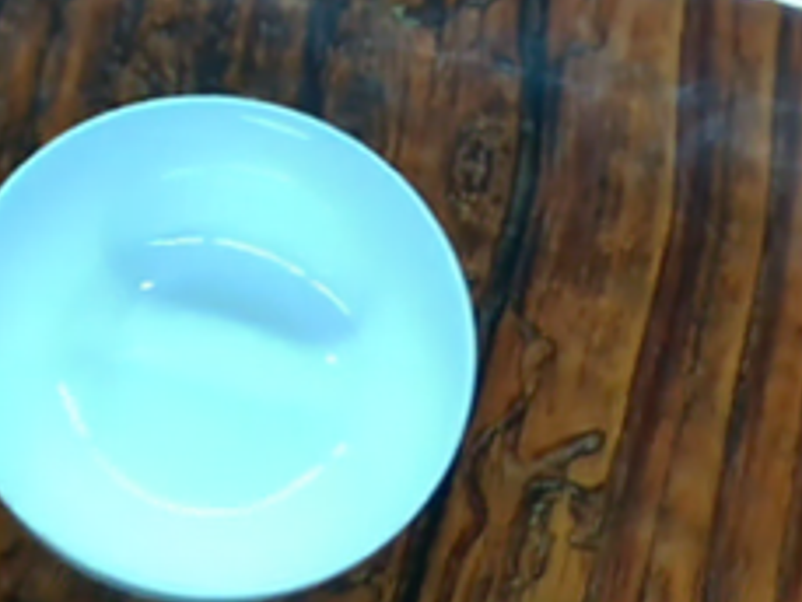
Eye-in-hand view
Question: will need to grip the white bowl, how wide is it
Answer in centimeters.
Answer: 15.5 cm

